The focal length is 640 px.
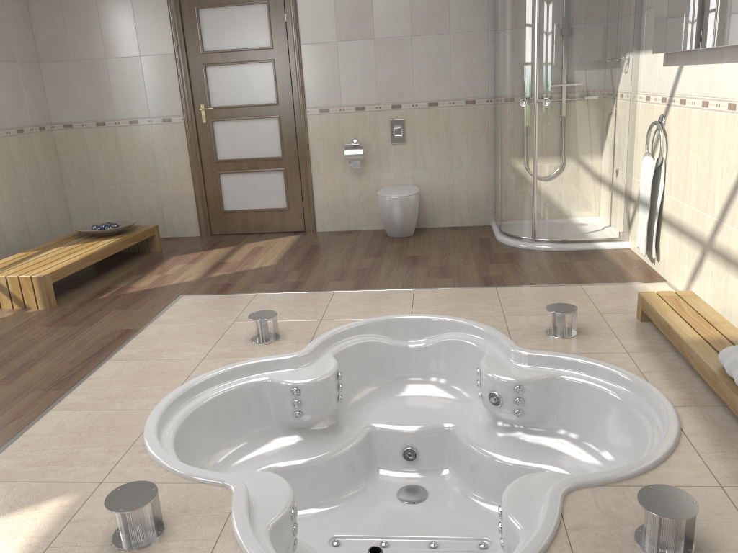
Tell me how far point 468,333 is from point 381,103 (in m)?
2.65

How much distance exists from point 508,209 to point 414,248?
0.77 metres

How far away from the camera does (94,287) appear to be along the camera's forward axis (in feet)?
14.5

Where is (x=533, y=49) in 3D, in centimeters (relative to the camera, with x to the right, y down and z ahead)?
(112, -154, 433)

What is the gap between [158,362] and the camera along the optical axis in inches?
123

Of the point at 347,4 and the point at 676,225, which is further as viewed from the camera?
the point at 347,4

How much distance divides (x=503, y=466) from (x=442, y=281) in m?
1.49

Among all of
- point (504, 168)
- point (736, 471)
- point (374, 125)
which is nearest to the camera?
point (736, 471)

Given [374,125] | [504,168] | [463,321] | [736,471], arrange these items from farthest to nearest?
[374,125] > [504,168] > [463,321] > [736,471]

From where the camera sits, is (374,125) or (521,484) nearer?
(521,484)

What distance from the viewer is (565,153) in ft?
14.5

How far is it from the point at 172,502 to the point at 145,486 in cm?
17

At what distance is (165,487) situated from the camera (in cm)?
212

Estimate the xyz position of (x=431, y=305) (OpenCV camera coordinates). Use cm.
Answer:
(36, 17, 366)

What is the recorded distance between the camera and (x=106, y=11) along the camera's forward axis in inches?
209

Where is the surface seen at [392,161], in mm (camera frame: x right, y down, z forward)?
(199, -977, 5429)

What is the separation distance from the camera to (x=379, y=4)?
507 cm

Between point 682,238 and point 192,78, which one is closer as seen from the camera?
point 682,238

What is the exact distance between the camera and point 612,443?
8.87 ft

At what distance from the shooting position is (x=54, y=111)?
5590mm

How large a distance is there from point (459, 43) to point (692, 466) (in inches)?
155

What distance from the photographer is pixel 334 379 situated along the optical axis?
9.93 ft

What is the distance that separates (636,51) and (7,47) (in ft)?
15.5
